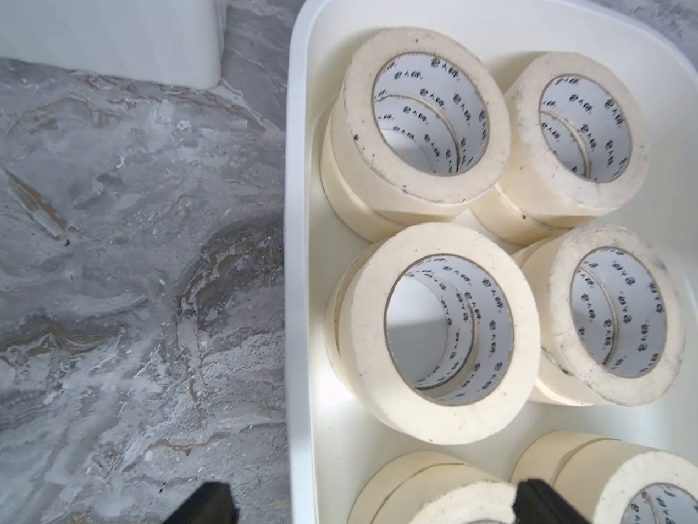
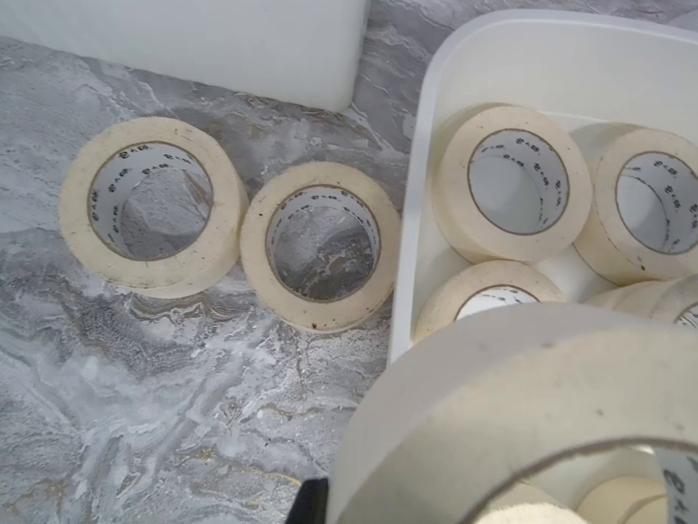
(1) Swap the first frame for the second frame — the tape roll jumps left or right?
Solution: Left
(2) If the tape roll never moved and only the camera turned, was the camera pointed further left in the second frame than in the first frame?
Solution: No
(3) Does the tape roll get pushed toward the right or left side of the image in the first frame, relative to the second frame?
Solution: Right
